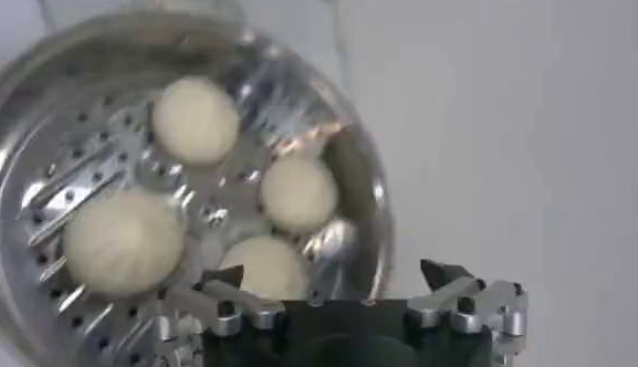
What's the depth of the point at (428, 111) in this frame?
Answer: 0.528 meters
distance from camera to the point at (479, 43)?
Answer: 0.469 meters
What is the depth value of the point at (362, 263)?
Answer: 0.313 meters
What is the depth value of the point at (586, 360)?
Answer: 0.322 meters
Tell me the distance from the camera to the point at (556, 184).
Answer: 0.368 meters
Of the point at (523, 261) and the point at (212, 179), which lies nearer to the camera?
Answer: the point at (212, 179)
